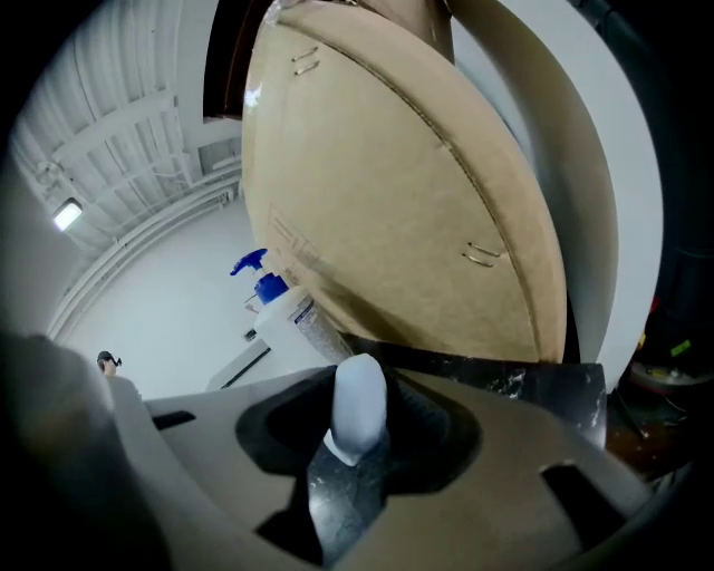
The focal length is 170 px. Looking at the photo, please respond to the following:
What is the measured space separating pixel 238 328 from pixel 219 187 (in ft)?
6.225

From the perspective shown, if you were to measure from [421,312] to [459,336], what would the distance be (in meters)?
0.040

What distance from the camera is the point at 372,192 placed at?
0.078 m

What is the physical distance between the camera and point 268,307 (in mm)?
153

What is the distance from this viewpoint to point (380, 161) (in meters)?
0.063

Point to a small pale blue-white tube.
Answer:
(359, 400)

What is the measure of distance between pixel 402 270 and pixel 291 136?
0.348ft

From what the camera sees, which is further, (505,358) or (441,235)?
(505,358)

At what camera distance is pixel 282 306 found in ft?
0.494

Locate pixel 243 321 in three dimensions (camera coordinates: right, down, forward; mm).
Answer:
(-1582, 515, 2004)

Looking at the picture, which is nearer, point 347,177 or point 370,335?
point 347,177

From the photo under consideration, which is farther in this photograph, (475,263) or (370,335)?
(370,335)

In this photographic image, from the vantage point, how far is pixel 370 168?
6.8 centimetres

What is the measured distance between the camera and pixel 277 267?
0.286 meters

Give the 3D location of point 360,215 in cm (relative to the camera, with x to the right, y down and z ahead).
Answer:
(0.1, -4.0, 9.4)

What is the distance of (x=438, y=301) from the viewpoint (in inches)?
4.42

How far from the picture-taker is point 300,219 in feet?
0.426

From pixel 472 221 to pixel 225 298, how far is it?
2.626 m
